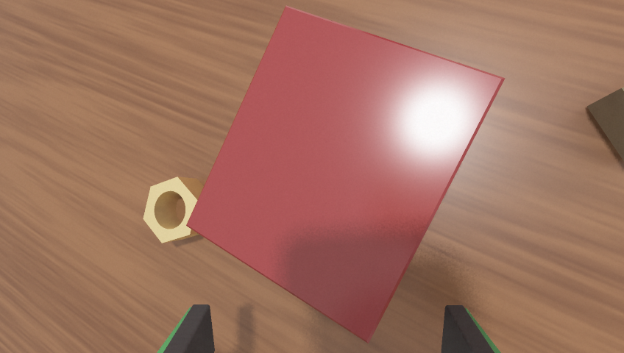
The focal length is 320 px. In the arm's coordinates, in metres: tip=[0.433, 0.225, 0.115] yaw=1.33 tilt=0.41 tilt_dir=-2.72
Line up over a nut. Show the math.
Nut: at (165, 208)
Going straight down, the gripper lands at: (347, 295)
Gap right in the image ~ -0.103 m
Gap up in the image ~ 0.044 m
Image right, in the arm's axes = (cos(yaw), sin(yaw)) = (cos(1.33), sin(1.33)) = (0.238, 0.971)
Image up, in the arm's axes = (-sin(yaw), cos(yaw)) = (-0.971, 0.238)
Move = gap right * image right + gap up * image up = -0.103 * (0.238, 0.971) + 0.044 * (-0.971, 0.238) = (-0.067, -0.090) m
Target = tip + move = (0.433, 0.225) + (-0.067, -0.090) = (0.366, 0.135) m
Length of the move = sqrt((-0.067)**2 + (-0.090)**2) = 0.112 m
Lined up before moving (within 0.02 m)? 0.112 >= 0.02, so no
